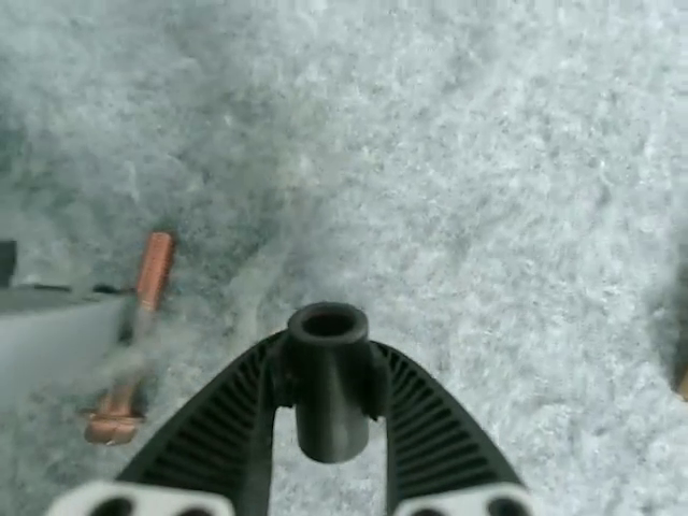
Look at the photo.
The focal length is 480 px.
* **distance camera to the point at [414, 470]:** 85 mm
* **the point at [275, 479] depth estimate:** 169 mm
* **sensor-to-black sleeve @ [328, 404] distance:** 114 mm
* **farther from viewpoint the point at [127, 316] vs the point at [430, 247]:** The point at [430, 247]
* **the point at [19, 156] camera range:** 182 mm
